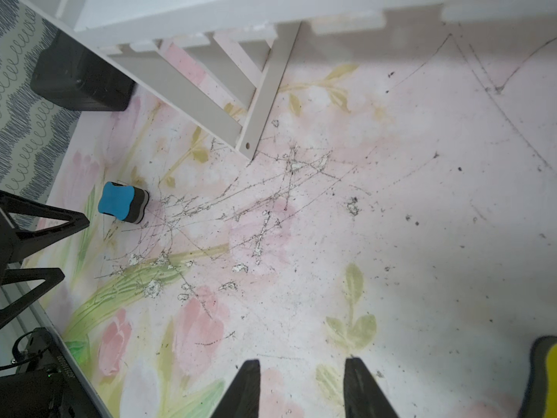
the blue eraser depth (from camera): 30.2 centimetres.
